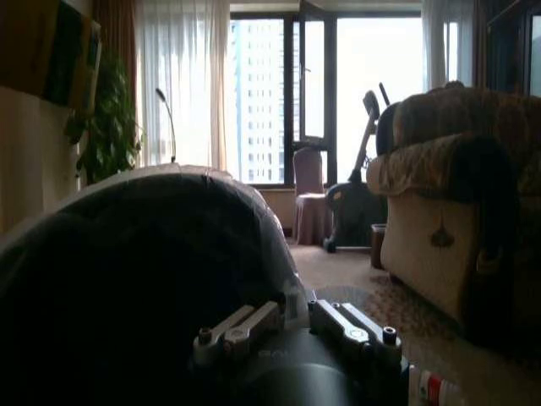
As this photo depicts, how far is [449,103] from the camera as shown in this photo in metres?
1.670

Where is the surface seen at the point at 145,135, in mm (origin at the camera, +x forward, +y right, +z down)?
(3487, -1622, -687)

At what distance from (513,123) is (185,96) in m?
3.284

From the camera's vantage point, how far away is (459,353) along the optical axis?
1.059 m

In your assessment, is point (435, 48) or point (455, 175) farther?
point (435, 48)

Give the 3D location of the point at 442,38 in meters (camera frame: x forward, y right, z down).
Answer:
(3.557, 2.210, -1.654)

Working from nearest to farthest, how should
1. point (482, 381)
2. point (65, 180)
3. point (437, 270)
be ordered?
point (482, 381) < point (437, 270) < point (65, 180)

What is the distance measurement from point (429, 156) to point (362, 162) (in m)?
1.662

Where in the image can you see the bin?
(144, 271)

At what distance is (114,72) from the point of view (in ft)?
9.151

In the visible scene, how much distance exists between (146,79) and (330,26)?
2.488 m

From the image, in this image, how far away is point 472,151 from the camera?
3.551 feet

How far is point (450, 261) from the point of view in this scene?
3.936ft

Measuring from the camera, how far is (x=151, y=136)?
353.3 centimetres

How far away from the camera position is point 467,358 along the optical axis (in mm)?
1028

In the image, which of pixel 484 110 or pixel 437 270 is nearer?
pixel 437 270

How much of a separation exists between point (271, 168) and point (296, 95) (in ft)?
2.691

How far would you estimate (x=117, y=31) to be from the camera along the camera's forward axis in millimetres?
3409
